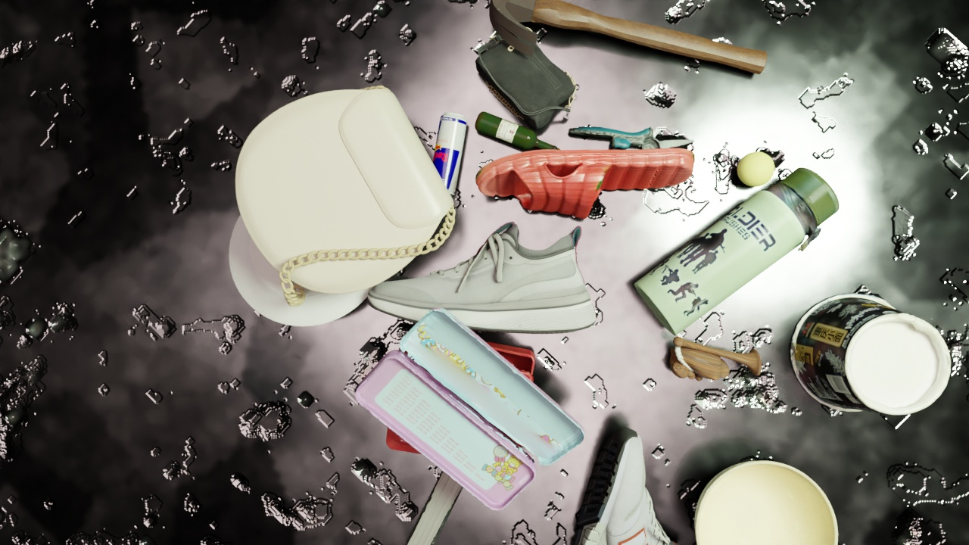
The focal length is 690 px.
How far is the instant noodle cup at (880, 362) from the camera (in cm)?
75.6
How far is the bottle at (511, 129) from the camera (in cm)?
82.4
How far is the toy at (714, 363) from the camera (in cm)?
80.2
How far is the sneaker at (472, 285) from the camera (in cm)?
80.0
